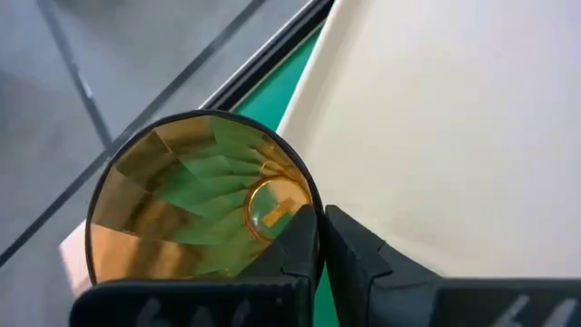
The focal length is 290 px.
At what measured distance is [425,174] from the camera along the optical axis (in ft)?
0.936

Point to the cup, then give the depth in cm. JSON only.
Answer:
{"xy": [195, 209], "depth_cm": 14.6}

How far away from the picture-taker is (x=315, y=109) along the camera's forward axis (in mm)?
348

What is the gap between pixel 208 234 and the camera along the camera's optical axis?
147 millimetres

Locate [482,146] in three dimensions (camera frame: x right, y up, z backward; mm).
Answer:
(178, 18, -274)

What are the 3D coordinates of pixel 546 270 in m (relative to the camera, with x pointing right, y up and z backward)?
(0.201, -0.082, -0.230)

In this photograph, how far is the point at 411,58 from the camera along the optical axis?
325 millimetres

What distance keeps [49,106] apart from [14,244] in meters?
0.905

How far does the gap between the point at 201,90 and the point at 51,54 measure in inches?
58.76

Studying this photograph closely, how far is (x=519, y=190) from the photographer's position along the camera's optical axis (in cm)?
25.3

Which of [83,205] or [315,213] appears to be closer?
[315,213]

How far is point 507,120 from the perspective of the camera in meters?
0.273

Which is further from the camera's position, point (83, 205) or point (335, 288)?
point (83, 205)

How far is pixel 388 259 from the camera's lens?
0.066m

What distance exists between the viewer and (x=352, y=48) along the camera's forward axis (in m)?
0.356

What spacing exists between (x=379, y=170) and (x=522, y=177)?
12.2 centimetres

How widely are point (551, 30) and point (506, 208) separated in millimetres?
182

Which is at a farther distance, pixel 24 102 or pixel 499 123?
pixel 24 102
